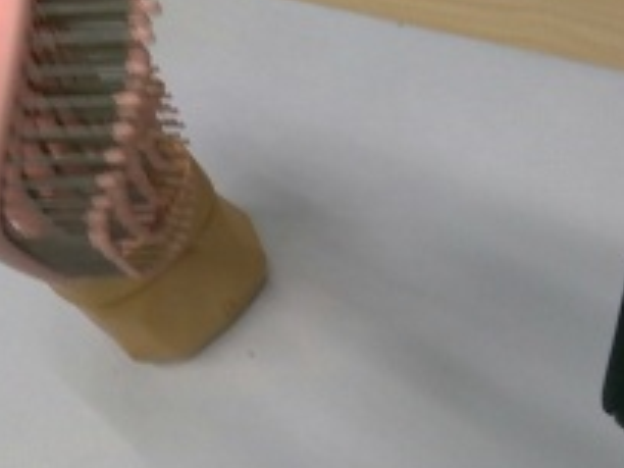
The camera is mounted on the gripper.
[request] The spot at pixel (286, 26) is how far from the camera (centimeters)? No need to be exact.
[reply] 41 cm
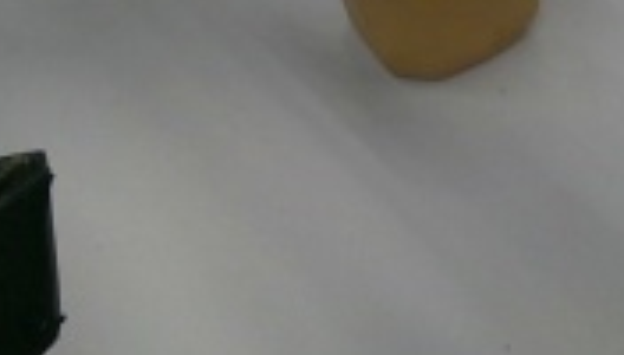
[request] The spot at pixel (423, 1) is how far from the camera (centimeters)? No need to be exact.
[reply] 29 cm
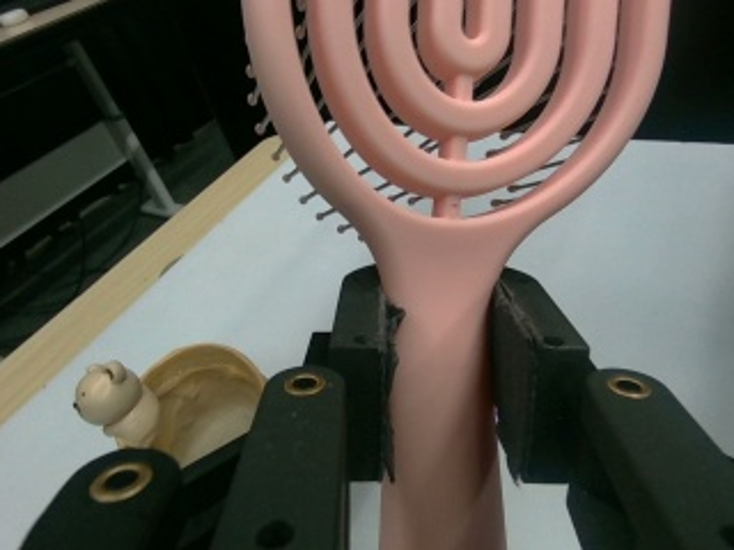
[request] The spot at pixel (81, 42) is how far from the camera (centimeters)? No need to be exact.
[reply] 160 cm
